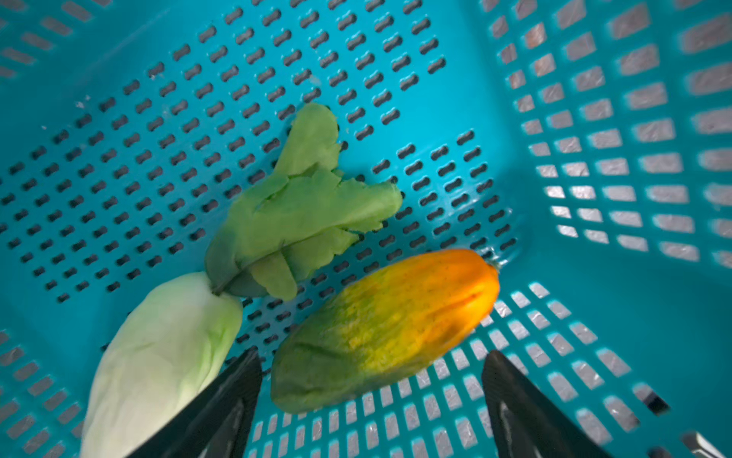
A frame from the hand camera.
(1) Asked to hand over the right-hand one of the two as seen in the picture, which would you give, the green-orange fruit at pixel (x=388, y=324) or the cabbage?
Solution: The green-orange fruit.
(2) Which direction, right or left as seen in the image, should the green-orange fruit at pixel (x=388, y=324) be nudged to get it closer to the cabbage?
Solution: Left.
